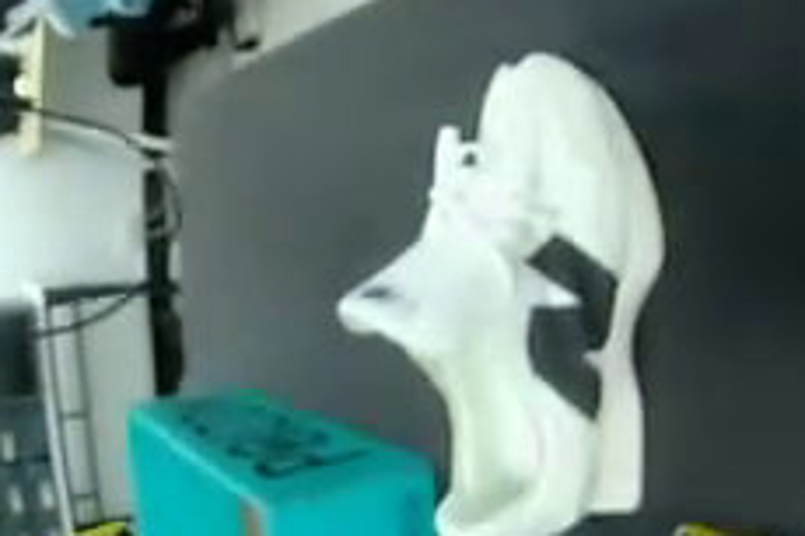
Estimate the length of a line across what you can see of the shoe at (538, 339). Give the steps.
Actual size: about 25.3 cm
Opposite edges: (441, 131), (617, 509)
Size in the image = sqrt((617 - 441)^2 + (509 - 131)^2) = 417 px
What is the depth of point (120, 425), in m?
3.207
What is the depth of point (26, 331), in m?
2.549
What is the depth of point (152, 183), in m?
3.266
